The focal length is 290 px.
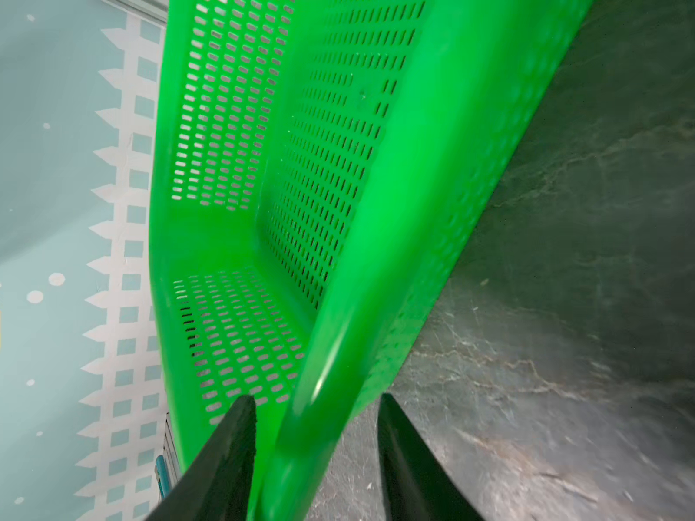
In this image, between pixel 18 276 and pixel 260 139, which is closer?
pixel 260 139

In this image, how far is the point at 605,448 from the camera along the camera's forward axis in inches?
4.24

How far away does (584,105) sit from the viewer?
112mm

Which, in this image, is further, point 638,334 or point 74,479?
point 74,479

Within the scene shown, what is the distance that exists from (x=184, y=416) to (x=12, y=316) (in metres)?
0.515

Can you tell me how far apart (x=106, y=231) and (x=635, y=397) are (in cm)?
63.7

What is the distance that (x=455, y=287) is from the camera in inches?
5.71

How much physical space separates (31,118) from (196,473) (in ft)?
1.954

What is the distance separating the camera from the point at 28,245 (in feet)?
1.326

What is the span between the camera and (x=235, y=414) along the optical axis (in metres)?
0.081

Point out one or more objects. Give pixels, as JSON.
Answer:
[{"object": "green basket", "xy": [384, 216]}]

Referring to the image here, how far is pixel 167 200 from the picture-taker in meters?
0.242

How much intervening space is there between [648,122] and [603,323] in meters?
0.061

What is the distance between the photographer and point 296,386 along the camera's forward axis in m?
0.071

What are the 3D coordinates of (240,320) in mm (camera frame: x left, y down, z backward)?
(79, 41, -207)

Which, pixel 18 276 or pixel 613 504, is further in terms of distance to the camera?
pixel 18 276

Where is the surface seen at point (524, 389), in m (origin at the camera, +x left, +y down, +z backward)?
(-0.068, 0.047, -0.124)

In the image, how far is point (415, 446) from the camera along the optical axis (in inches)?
2.91
